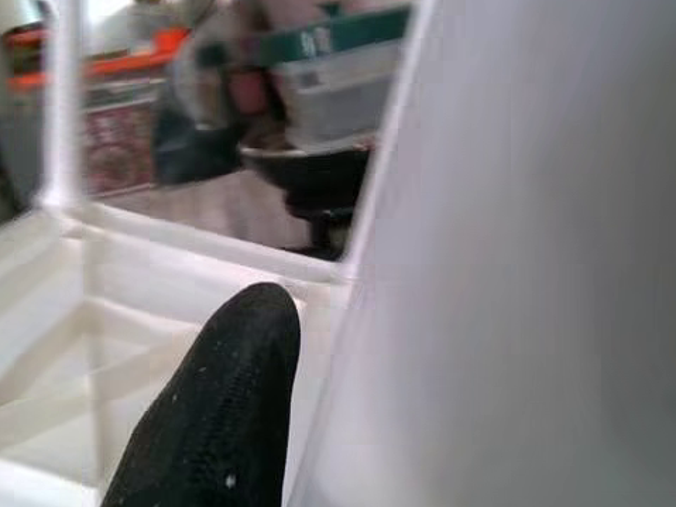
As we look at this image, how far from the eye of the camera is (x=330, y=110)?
33.95 inches

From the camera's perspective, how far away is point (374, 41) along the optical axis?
0.867 m

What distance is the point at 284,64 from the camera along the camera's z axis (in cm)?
89.5

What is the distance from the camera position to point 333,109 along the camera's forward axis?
862 millimetres

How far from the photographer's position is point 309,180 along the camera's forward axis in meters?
0.905

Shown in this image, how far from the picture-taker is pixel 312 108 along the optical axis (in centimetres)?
86.0

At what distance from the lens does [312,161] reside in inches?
34.49

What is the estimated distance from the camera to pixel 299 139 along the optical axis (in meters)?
0.901
